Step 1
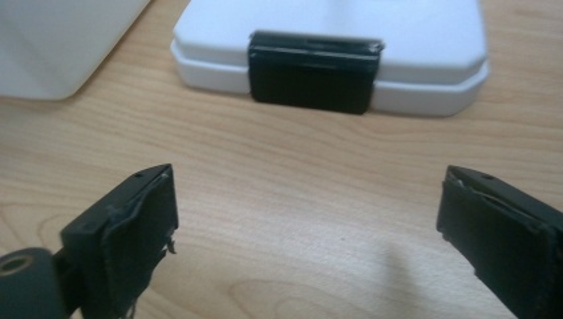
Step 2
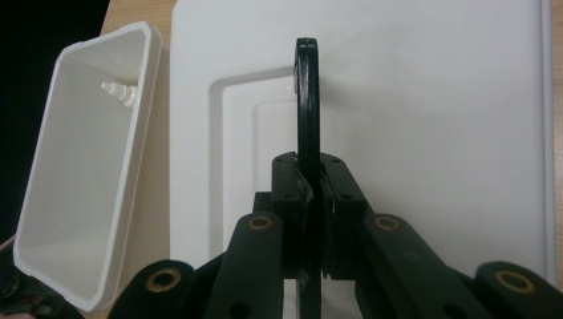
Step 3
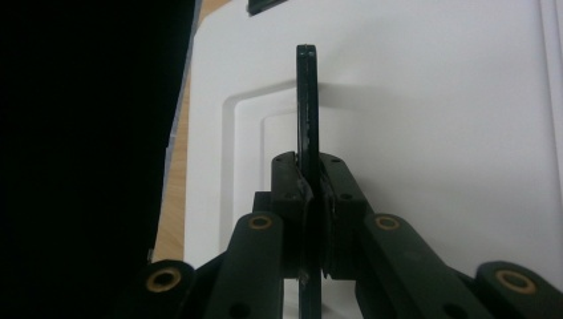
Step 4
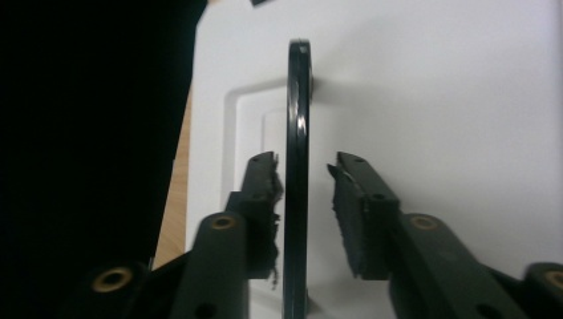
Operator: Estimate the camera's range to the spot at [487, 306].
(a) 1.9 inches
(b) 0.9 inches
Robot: (a)
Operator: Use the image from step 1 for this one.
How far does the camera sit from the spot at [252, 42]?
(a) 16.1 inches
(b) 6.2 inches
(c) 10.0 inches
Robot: (b)
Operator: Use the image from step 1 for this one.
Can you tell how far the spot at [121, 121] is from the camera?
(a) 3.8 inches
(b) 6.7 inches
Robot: (b)
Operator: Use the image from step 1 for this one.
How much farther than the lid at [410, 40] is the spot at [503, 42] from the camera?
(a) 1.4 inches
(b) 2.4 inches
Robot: (a)
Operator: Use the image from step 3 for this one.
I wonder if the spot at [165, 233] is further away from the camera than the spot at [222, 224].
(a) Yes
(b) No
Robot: (a)
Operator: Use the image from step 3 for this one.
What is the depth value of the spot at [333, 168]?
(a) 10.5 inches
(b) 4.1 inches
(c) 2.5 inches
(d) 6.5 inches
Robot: (b)
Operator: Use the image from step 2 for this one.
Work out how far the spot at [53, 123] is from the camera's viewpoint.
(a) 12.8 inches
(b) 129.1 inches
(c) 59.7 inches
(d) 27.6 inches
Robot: (a)
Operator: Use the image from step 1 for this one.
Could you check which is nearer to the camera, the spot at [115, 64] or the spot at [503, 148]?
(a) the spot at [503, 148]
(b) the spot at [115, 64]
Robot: (a)
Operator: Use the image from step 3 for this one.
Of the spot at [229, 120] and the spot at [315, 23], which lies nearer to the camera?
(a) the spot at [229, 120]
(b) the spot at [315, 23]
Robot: (b)
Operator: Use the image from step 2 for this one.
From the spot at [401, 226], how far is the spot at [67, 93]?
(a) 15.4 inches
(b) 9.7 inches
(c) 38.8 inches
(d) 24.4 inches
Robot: (a)
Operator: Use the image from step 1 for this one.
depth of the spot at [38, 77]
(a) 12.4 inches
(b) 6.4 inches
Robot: (b)
